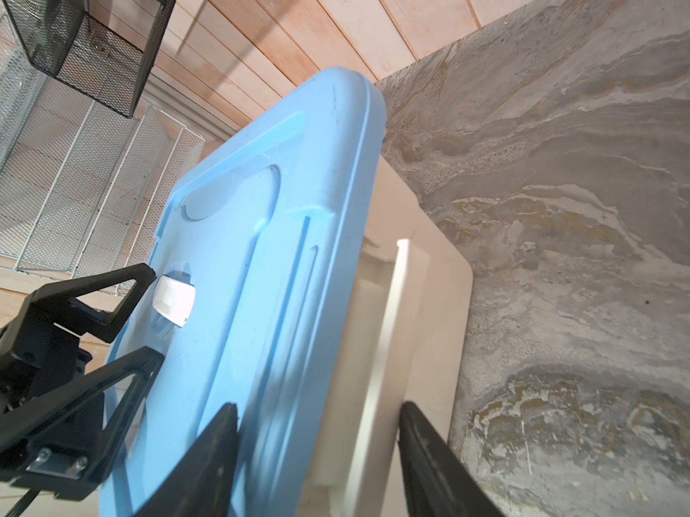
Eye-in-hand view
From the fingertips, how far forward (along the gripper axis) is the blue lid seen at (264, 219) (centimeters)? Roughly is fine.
7 cm

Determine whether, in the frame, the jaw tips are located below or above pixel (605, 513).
above

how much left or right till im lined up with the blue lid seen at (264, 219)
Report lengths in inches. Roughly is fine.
left 1 in

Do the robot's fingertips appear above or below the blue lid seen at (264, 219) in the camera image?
below

